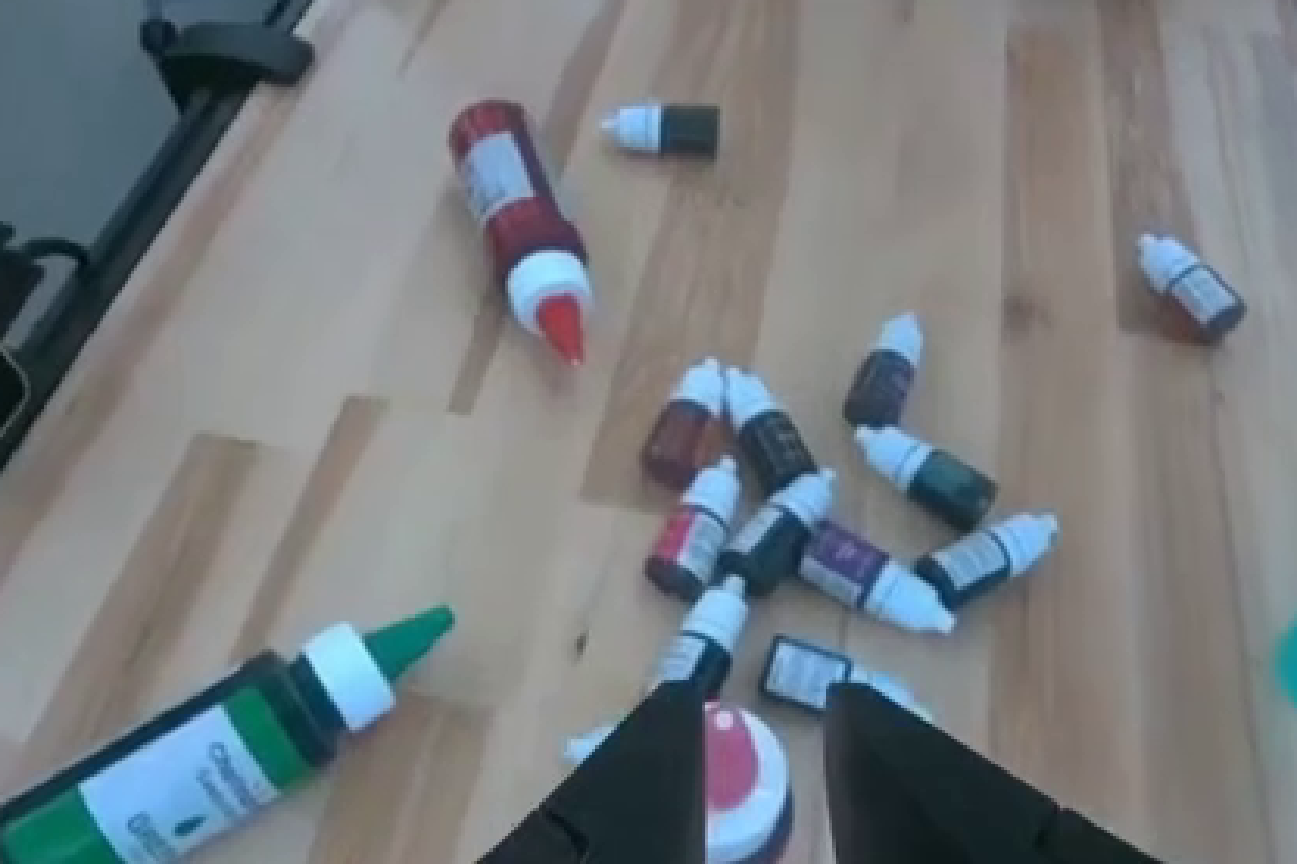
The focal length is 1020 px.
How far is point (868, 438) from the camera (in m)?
0.33
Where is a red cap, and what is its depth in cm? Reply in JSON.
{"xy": [556, 316], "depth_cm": 33.8}
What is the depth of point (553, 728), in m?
0.29
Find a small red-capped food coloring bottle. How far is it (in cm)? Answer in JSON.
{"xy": [494, 148], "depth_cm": 36.3}
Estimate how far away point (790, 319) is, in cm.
37.1
